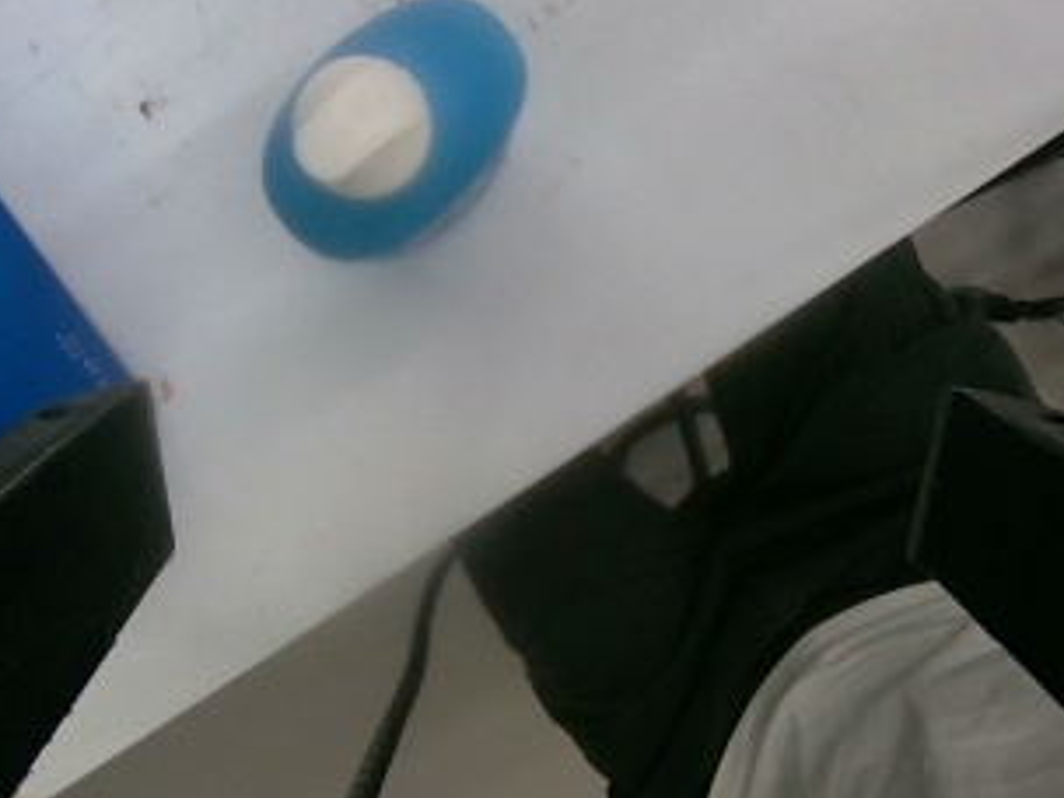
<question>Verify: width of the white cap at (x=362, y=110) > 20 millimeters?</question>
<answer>Yes.</answer>
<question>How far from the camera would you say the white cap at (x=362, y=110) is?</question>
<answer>The distance from the camera to the white cap at (x=362, y=110) is 174 millimeters.</answer>
